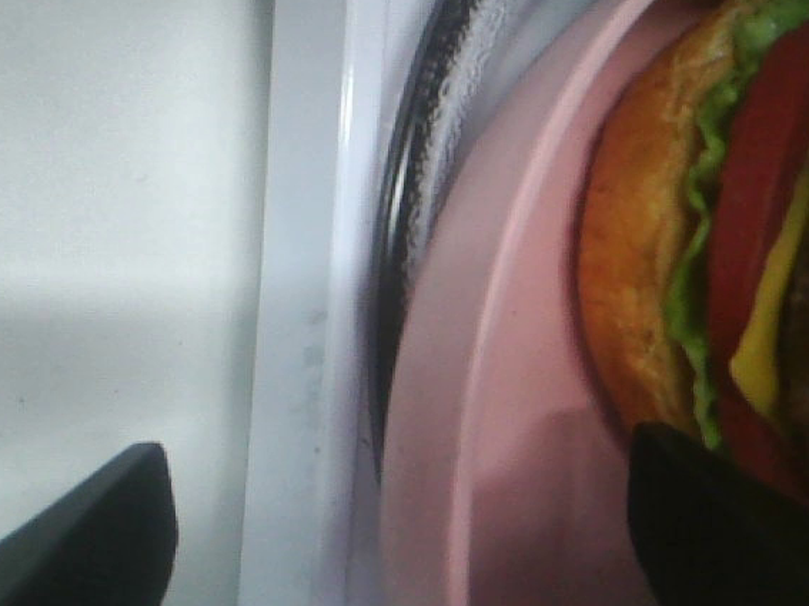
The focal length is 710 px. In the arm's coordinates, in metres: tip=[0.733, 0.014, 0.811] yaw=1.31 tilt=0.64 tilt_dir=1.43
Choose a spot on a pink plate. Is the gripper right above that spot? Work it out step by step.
Pink plate: at (508, 553)
Spot straight below the gripper: (361, 458)
Error right in the image ≈ 0.023 m
Error up in the image ≈ -0.022 m
Image right, in the arm's axes = (cos(yaw), sin(yaw)) = (cos(1.31), sin(1.31)) = (0.258, 0.966)
Image up, in the arm's axes = (-sin(yaw), cos(yaw)) = (-0.966, 0.258)
Move = error right × image right + error up × image up = 0.023 × (0.258, 0.966) + (-0.022) × (-0.966, 0.258) = (0.027, 0.017) m
New position = tip + move = (0.733, 0.014) + (0.027, 0.017) = (0.760, 0.031) m
Length of the move = √(0.027² + 0.017²) = 0.032 m
Lined up (within 0.02 m)? 0.032 ≥ 0.02, so no
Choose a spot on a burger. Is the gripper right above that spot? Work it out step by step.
Burger: at (714, 264)
Spot straight below the gripper: (361, 458)
Error right in the image ≈ 0.044 m
Error up in the image ≈ 0.037 m
Image right, in the arm's axes = (cos(yaw), sin(yaw)) = (cos(1.31), sin(1.31)) = (0.258, 0.966)
Image up, in the arm's axes = (-sin(yaw), cos(yaw)) = (-0.966, 0.258)
Move = error right × image right + error up × image up = 0.044 × (0.258, 0.966) + 0.037 × (-0.966, 0.258) = (-0.024, 0.052) m
New position = tip + move = (0.733, 0.014) + (-0.024, 0.052) = (0.709, 0.066) m
Length of the move = √((-0.024)² + 0.052²) = 0.057 m
Lined up (within 0.02 m)? 0.057 ≥ 0.02, so no
